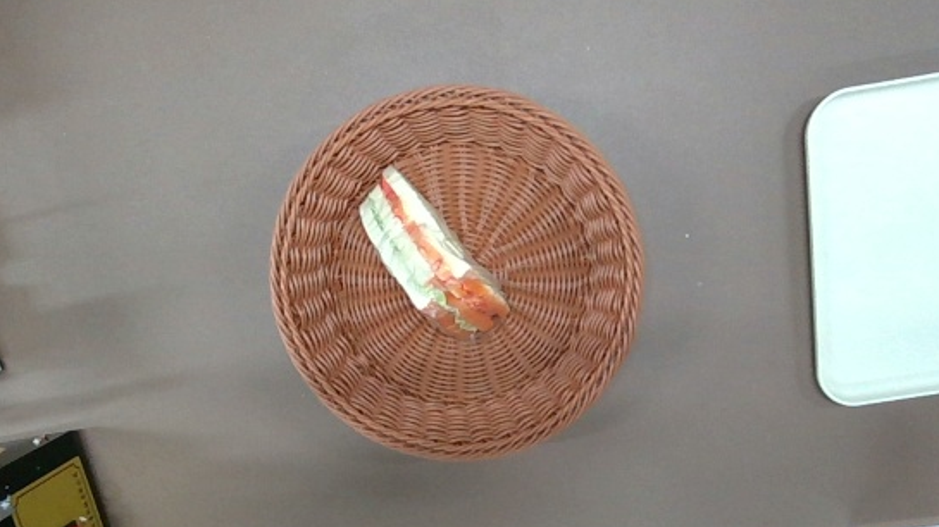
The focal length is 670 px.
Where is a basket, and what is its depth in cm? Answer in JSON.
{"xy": [584, 353], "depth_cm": 55.4}
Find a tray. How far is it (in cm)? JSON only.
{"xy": [914, 231], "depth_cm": 55.4}
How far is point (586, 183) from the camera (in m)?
0.52
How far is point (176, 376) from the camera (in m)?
0.61
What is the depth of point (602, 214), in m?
0.52
